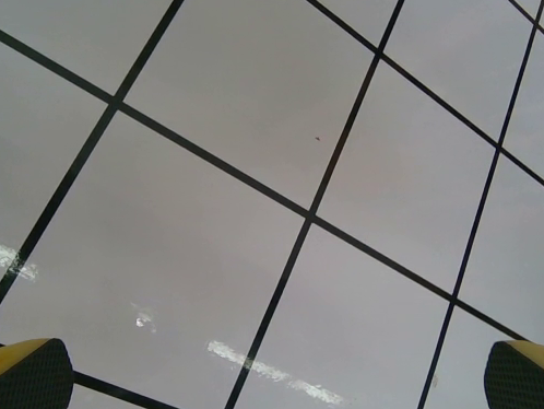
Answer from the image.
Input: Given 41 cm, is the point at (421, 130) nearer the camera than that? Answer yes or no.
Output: Yes.
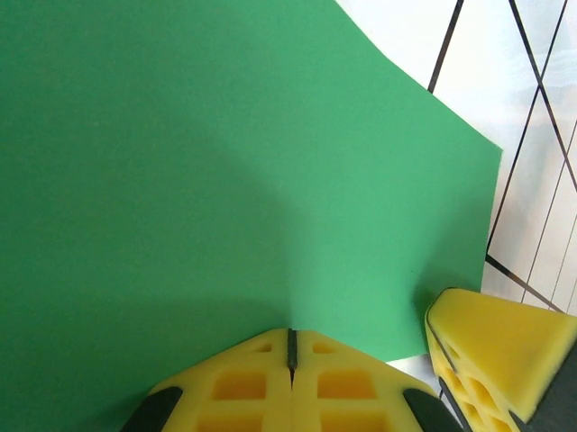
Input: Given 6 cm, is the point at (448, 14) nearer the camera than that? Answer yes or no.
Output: No.
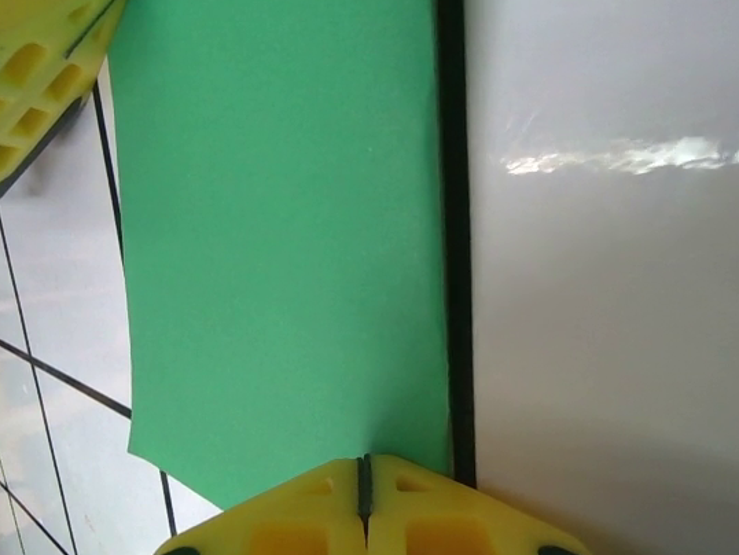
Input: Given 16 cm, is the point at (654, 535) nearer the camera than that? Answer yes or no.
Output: Yes.
